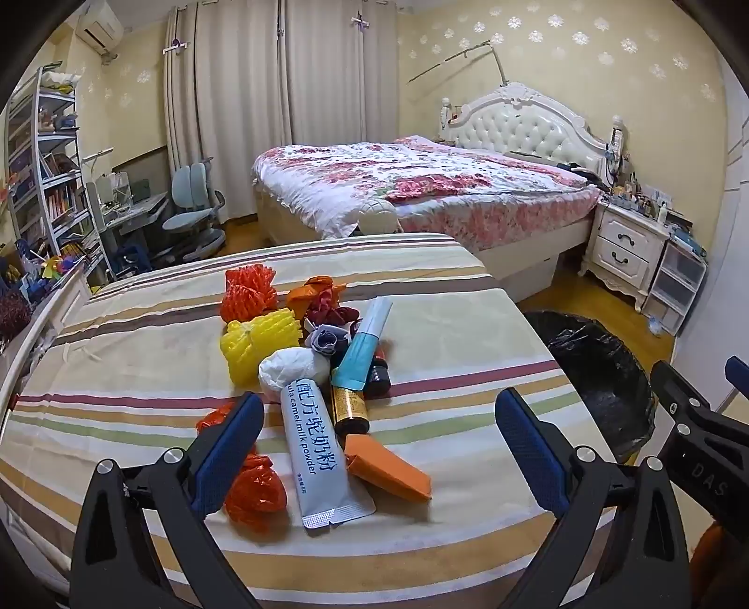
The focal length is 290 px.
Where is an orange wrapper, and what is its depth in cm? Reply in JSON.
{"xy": [388, 468], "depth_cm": 14.4}
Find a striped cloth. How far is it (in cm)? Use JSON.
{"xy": [140, 337], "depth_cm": 27.2}
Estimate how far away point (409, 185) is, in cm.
76.7
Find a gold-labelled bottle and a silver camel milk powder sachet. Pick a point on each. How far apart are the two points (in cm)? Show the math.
Gold-labelled bottle: pixel (348, 405), depth: about 18.1 cm
Silver camel milk powder sachet: pixel (318, 449), depth: about 15.4 cm
Difference across the image: about 2.6 cm
Depth difference = 18.1 - 15.4 = 2.7 cm
Total distance = sqrt(difference across the image^2 + depth difference^2) = sqrt(2.6^2 + 2.7^2) = 3.7 cm
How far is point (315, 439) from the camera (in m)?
0.157
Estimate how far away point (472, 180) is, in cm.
91.9
